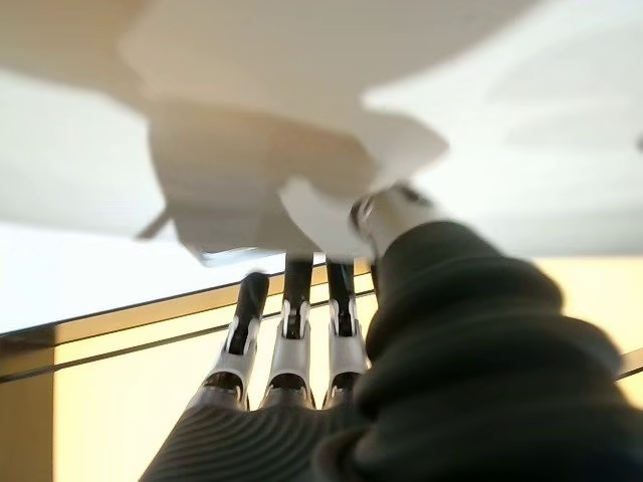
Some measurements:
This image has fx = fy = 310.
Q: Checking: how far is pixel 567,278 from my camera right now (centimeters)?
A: Around 55.4 centimeters.
